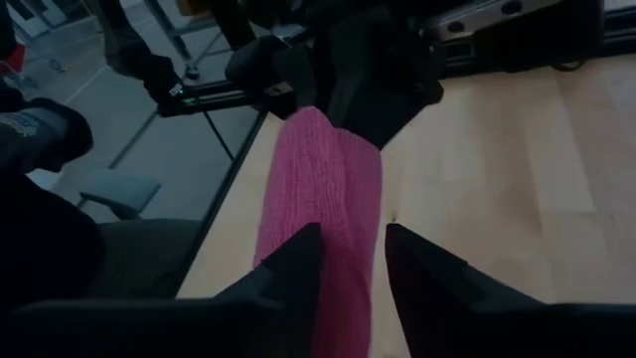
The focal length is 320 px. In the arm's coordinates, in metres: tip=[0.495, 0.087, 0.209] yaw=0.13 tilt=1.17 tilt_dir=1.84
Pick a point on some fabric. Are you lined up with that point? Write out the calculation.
Fabric: pixel (325, 173)
Going straight down, the gripper lands at: (352, 234)
Offset right in the picture ≈ -0.005 m
Offset up in the picture ≈ 0.019 m
Picture right, in the arm's axes = (cos(yaw), sin(yaw)) = (cos(0.13), sin(0.13)) = (0.992, 0.130)
Picture up, in the arm's axes = (-sin(yaw), cos(yaw)) = (-0.130, 0.992)
Move = offset right × picture right + offset up × picture up = -0.005 × (0.992, 0.130) + 0.019 × (-0.130, 0.992) = (-0.007, 0.018) m
Target = tip + move = (0.495, 0.087) + (-0.007, 0.018) = (0.488, 0.105) m
Length of the move = √((-0.007)² + 0.018²) = 0.019 m
Lined up (within 0.02 m)? 0.019 < 0.02, so yes
